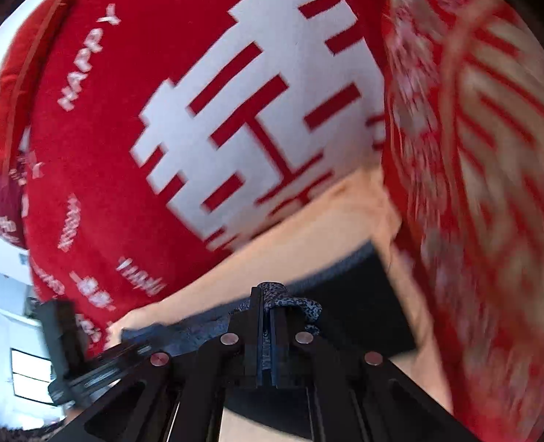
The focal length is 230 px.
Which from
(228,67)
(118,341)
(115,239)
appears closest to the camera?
(228,67)

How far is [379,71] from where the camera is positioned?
173 millimetres

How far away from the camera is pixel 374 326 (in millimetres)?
191

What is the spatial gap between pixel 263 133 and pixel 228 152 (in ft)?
0.155

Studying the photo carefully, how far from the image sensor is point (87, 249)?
0.434 metres

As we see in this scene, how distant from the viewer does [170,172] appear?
275mm

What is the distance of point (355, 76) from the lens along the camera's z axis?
0.596ft

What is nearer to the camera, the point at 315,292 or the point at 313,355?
the point at 313,355

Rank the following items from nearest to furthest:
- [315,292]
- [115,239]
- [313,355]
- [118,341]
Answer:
[313,355] < [315,292] < [115,239] < [118,341]

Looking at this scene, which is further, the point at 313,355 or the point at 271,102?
the point at 271,102

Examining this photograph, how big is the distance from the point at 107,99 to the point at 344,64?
296 mm

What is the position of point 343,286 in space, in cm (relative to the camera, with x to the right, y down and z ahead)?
(8.2, 7.3, 23.8)

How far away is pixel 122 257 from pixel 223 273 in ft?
0.826

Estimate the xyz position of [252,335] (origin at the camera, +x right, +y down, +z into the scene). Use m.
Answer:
(-0.008, 0.045, 0.081)

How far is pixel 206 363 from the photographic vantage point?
62 mm

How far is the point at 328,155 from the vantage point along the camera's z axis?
257 millimetres

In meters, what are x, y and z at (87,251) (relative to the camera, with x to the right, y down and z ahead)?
(-0.480, 0.072, 0.439)

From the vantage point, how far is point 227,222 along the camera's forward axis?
1.081 ft

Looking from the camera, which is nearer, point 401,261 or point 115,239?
point 401,261

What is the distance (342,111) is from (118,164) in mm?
316

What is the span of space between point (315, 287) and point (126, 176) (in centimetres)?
31.8

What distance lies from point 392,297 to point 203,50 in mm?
318

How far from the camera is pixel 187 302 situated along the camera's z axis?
1.380 feet
